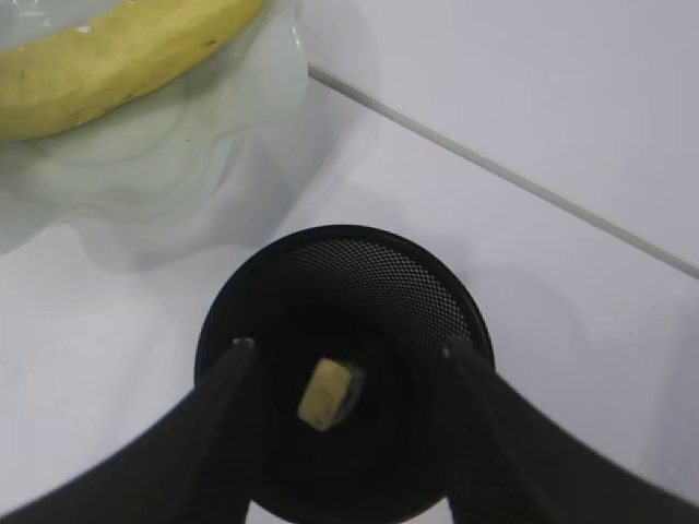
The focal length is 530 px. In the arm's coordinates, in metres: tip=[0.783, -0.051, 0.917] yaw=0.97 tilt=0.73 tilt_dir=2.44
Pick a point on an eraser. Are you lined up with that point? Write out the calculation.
Eraser: at (326, 394)
Where the gripper would land if it went straight down: (320, 376)
Offset right in the image ≈ 0.002 m
Offset up in the image ≈ -0.007 m
Image right, in the arm's axes = (cos(yaw), sin(yaw)) = (cos(0.97), sin(0.97)) = (0.565, 0.825)
Image up, in the arm's axes = (-sin(yaw), cos(yaw)) = (-0.825, 0.565)
Move = offset right × image right + offset up × image up = 0.002 × (0.565, 0.825) + (-0.007) × (-0.825, 0.565) = (0.007, -0.002) m
Goal = tip + move = (0.783, -0.051) + (0.007, -0.002) = (0.790, -0.053) m
Length of the move = √(0.007² + (-0.002)²) = 0.007 m
Lined up (within 0.02 m)? 0.007 < 0.02, so yes
